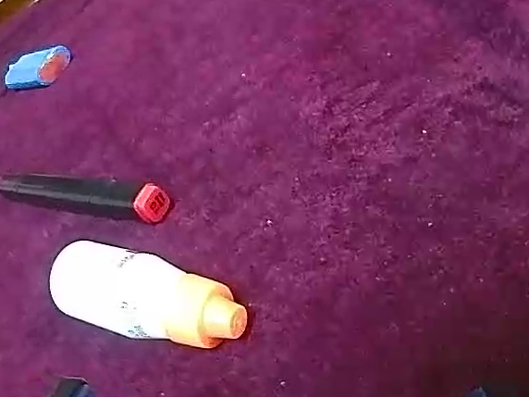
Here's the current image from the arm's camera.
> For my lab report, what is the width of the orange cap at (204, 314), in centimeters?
2.1
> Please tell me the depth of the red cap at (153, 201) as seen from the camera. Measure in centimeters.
21.4
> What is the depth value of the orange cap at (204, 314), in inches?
6.2
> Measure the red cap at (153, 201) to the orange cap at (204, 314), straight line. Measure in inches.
2.9
